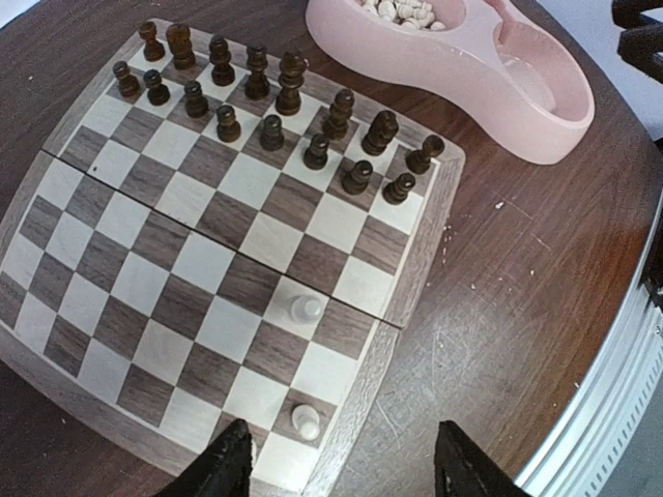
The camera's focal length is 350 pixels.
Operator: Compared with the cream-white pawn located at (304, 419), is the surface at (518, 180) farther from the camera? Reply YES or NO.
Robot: YES
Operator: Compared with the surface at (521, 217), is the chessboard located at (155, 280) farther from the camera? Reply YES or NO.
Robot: NO
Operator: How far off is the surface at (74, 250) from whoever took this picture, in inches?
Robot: 7.0 inches
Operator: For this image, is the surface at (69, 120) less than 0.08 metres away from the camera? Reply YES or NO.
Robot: NO
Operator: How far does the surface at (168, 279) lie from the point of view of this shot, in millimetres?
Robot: 188 millimetres
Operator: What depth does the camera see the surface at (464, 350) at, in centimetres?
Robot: 24.3 centimetres
